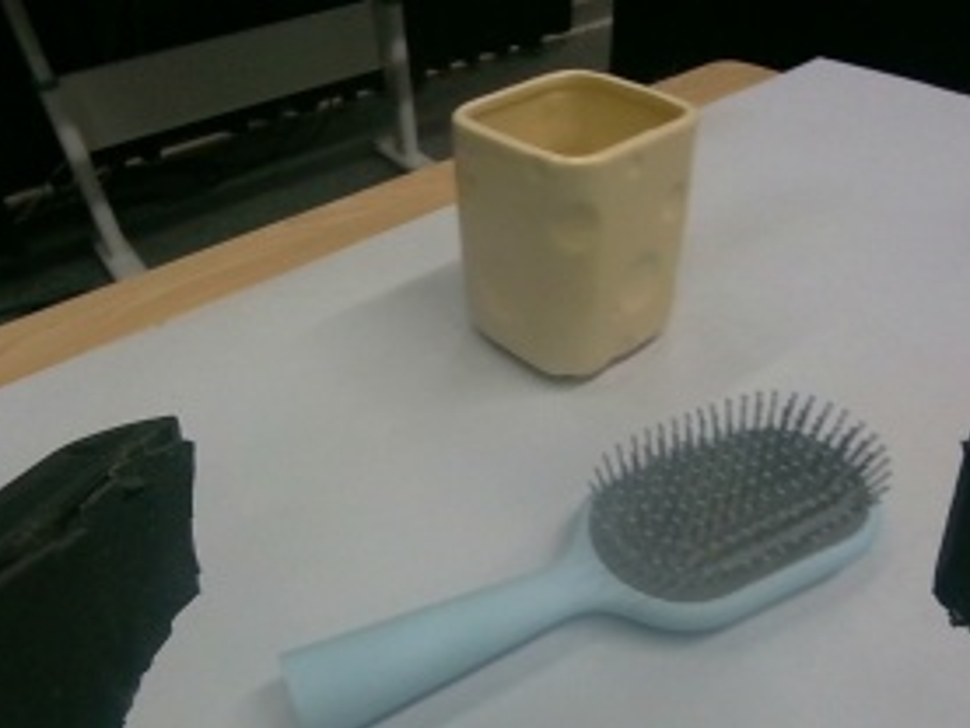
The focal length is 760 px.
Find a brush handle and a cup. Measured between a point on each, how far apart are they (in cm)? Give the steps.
Brush handle: pixel (362, 673), depth ≈ 22.9 cm
Cup: pixel (611, 166), depth ≈ 28.5 cm
Offset in the image plane ≈ 19.1 cm
Depth offset = 28.5 - 22.9 = 5.6 cm
Straight-line distance = √(offset in the image plane² + depth offset²) = √(19.1² + 5.6²) = 19.9 cm
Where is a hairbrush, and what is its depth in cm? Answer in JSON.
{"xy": [726, 516], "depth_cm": 26.1}
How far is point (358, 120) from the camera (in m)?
2.187
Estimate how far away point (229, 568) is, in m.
0.289
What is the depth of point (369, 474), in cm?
32.3
